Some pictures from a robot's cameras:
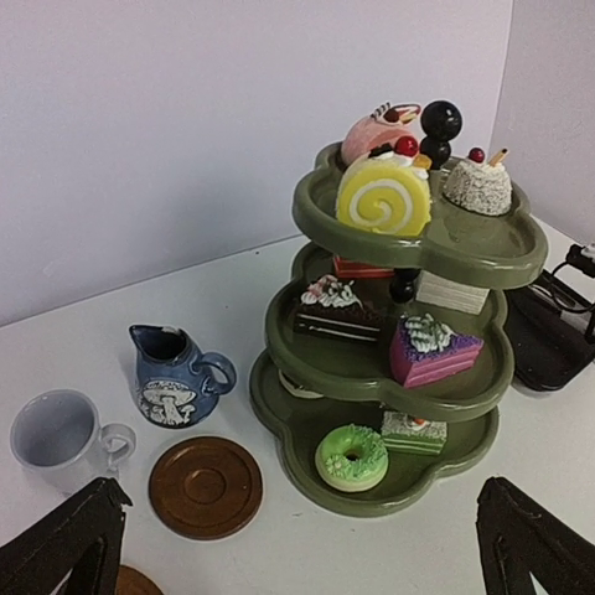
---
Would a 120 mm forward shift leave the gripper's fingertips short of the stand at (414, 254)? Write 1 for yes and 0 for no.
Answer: 1
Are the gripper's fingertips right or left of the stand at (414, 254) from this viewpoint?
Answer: Left.
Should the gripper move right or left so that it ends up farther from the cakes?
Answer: Left.
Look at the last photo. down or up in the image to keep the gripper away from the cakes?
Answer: Down.
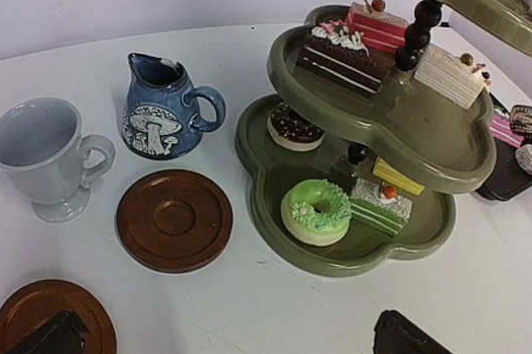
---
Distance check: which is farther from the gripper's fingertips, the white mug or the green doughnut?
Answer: The white mug.
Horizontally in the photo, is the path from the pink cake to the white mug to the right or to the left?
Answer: Left.
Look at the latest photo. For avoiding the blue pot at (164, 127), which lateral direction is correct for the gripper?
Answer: Right.
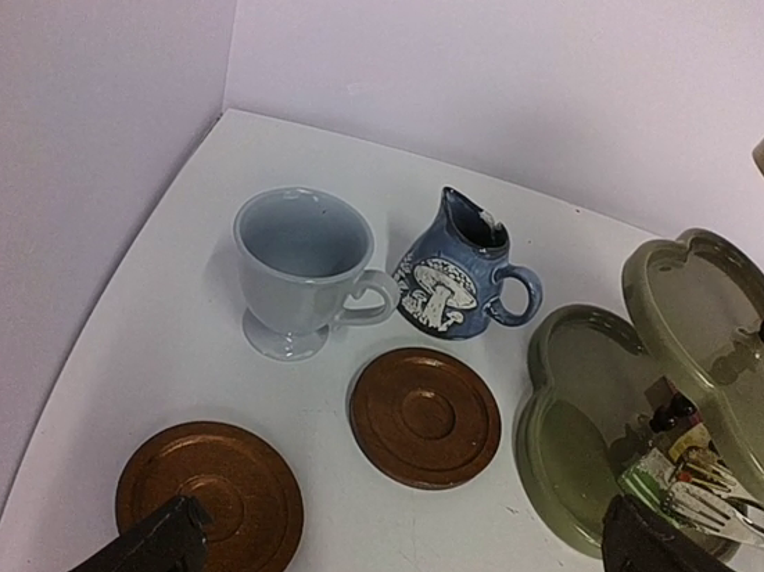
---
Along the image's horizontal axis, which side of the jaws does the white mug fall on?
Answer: Left.
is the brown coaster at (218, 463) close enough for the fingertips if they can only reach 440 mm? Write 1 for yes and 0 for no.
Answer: 1
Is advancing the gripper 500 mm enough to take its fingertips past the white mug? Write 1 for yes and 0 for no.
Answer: 1
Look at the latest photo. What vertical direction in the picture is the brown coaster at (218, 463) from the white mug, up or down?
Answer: Down.
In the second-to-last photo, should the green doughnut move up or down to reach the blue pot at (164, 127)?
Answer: Up.
